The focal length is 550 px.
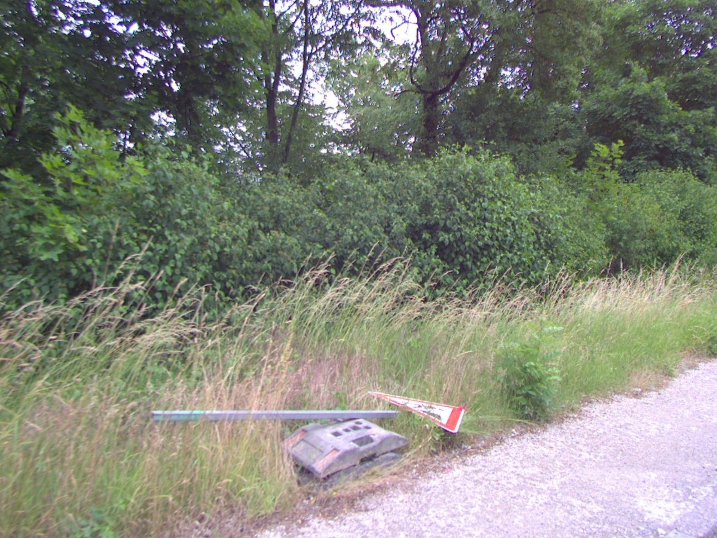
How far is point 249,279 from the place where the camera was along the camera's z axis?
209 inches

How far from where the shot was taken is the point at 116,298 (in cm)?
422

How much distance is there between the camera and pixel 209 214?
523 centimetres

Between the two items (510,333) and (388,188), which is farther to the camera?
(388,188)

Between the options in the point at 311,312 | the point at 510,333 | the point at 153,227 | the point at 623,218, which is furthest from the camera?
the point at 623,218

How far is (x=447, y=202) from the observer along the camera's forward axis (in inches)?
268

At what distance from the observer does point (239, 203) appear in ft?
19.5

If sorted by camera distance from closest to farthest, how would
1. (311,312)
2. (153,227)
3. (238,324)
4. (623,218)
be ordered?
1. (153,227)
2. (238,324)
3. (311,312)
4. (623,218)

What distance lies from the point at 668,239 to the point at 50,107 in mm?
11901

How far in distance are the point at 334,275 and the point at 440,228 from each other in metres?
1.44

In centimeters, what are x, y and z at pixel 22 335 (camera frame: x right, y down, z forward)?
(-240, 46, 385)

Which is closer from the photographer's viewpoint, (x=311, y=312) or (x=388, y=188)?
(x=311, y=312)

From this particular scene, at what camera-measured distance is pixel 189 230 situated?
4578 mm

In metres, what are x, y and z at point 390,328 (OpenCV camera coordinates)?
(0.32, 0.59, 5.74)

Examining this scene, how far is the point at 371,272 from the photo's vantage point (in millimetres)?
6502

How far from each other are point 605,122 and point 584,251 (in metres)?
11.8

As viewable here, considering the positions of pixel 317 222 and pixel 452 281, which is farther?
pixel 452 281

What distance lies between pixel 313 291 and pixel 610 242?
27.9ft

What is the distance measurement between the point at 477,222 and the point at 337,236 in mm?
1944

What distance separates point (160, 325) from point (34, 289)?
918mm

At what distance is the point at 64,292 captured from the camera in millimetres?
3925

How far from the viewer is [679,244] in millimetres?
12887

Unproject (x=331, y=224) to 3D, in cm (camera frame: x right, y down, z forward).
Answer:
(-30, -46, 593)
